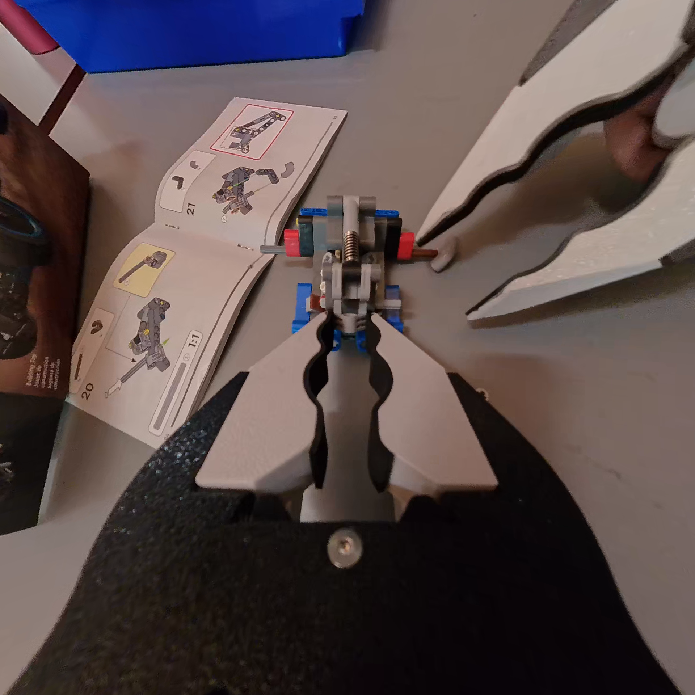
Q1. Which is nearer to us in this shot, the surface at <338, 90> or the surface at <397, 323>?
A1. The surface at <397, 323>

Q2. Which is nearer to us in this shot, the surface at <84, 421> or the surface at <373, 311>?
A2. The surface at <373, 311>

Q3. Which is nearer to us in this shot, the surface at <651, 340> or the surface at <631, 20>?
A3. The surface at <631, 20>

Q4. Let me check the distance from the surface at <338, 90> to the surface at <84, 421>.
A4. 30.0 cm

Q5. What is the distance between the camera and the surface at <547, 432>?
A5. 14.1 cm

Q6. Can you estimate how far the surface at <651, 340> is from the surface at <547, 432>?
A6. 7.2 cm

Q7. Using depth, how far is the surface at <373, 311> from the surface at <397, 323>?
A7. 1.6 cm

